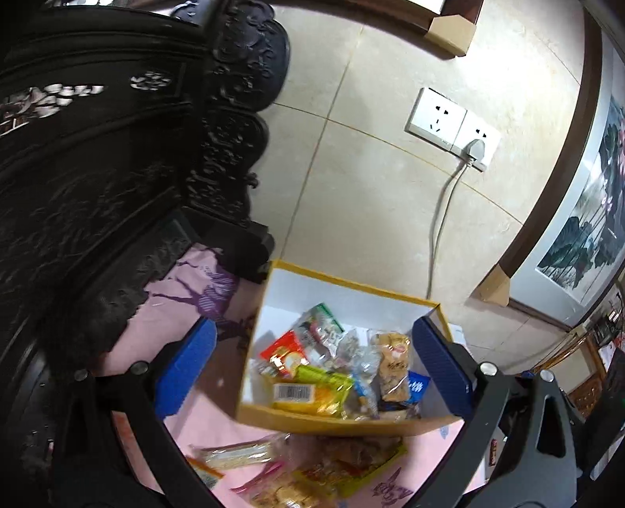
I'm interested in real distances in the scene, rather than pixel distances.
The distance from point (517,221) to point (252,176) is fifty-four centimetres.
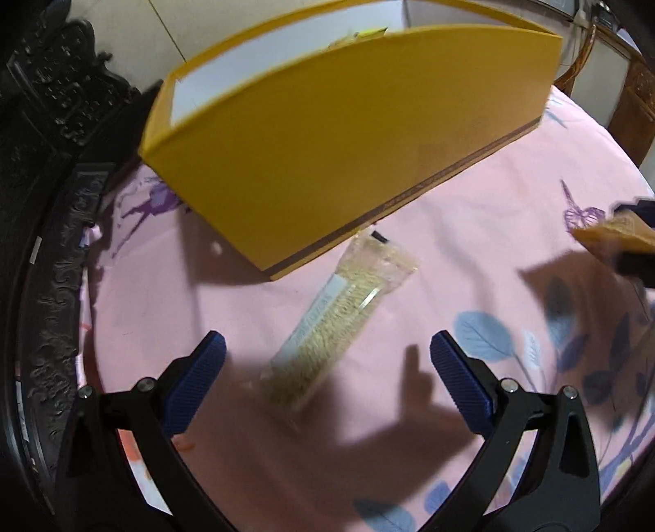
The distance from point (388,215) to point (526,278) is eleven centimetres.
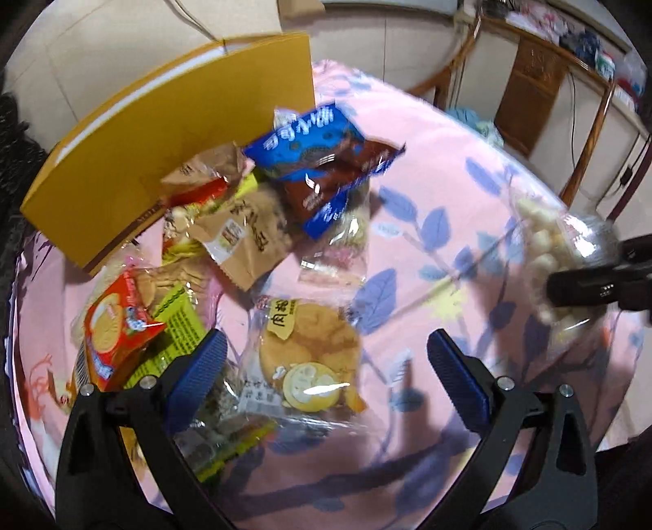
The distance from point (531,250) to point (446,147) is nineteen centimetres.
